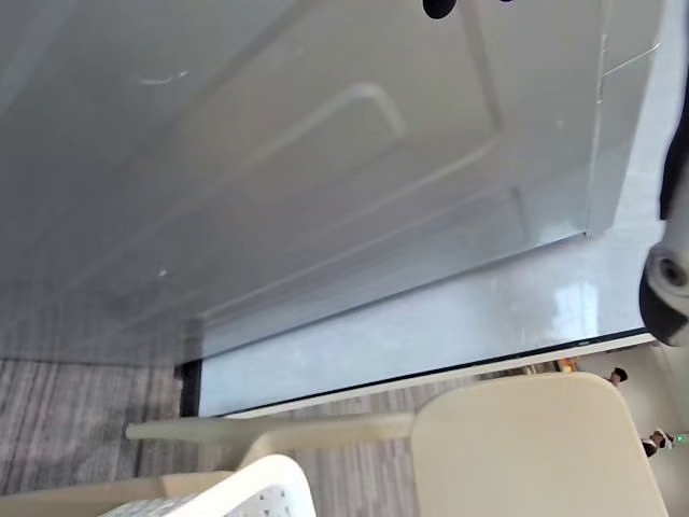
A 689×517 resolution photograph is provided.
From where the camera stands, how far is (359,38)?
0.21 metres

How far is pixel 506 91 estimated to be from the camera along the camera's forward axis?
0.26m

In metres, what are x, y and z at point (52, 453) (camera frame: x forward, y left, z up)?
(0.654, 0.611, -0.376)

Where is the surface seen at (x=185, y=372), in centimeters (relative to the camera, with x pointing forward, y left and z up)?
(86.7, 44.5, -27.4)

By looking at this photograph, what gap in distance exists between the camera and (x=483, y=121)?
276 millimetres

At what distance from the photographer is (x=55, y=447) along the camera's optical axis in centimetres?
66.4

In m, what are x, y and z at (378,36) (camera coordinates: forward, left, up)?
(0.213, -0.016, 0.152)

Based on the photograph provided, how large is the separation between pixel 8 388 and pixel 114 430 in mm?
231

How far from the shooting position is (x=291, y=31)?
0.21 m

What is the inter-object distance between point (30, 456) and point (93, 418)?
121 mm

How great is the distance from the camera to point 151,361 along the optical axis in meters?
0.76

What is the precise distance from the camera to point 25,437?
0.63m

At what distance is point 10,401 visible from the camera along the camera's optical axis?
626mm

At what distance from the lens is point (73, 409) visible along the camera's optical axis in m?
0.71
